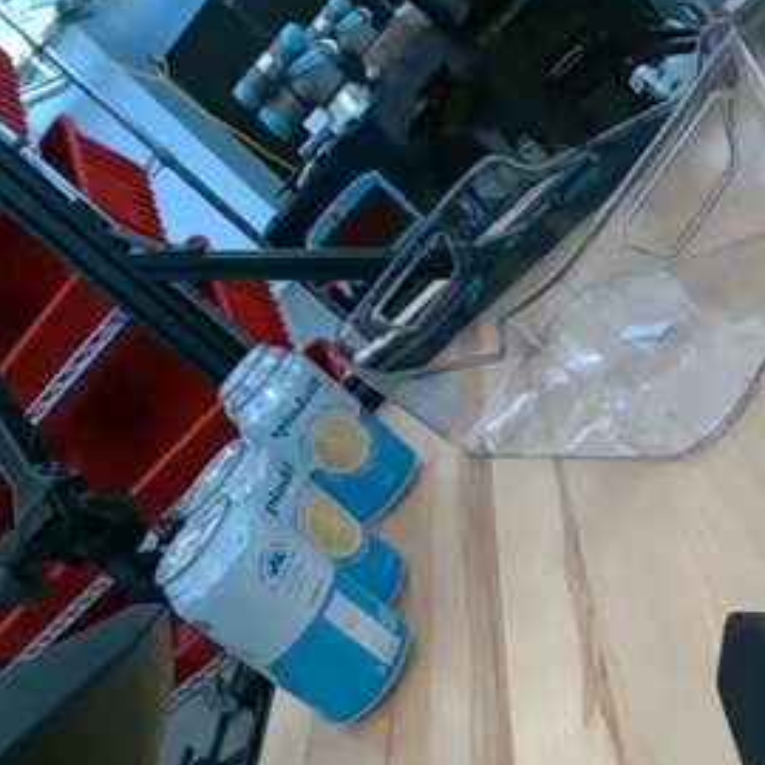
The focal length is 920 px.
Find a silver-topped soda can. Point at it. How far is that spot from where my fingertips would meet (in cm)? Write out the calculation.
Where the fingertips would meet: at (452, 634), depth: about 10.9 cm
Silver-topped soda can: at (256, 587), depth: about 42.7 cm
Ahead = object depth - fingertip depth = 42.7 - 10.9 = 31.8 cm
Right of the fingertips: about -6.0 cm
Down from the fingertips: about 3.3 cm
Straight-line distance = sqrt(ahead^2 + right^2 + down^2) = sqrt(31.8^2 + (-6.0)^2 + 3.3^2) = 32.5 cm
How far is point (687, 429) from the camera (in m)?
0.402
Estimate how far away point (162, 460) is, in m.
1.685
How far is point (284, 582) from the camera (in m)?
0.432
